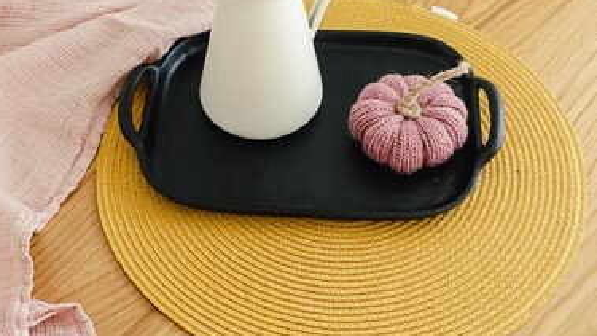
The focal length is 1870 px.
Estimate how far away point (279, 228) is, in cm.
147.7
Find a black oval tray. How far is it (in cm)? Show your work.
Position in the image: (306, 152)
Opposite edges: (124, 136), (500, 136)
Apparent size = 500 - 124 = 376 px
True size ~ 30.4 cm
Depth = focal length * true size / apparent size = 1870 * 30.4 / 376 = 151.2 cm
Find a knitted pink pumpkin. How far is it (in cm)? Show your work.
Position in the image: (409, 120)
Opposite edges: (351, 131), (467, 110)
Apparent size = sqrt((467 - 351)**2 + (131 - 110)**2) = 118 px
True size ~ 9.3 cm
Depth = focal length * true size / apparent size = 1870 * 9.3 / 118 = 147.4 cm
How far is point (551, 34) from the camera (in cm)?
167.0
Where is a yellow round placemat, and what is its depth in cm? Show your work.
Position in the image: (365, 265)
Opposite edges: (140, 289), (585, 198)
Apparent size = sqrt((585 - 140)**2 + (289 - 198)**2) = 454 px
True size ~ 35.0 cm
Depth = focal length * true size / apparent size = 1870 * 35.0 / 454 = 144.2 cm
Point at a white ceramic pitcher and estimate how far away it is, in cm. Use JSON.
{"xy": [263, 51], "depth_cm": 147.1}
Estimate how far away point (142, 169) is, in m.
1.504
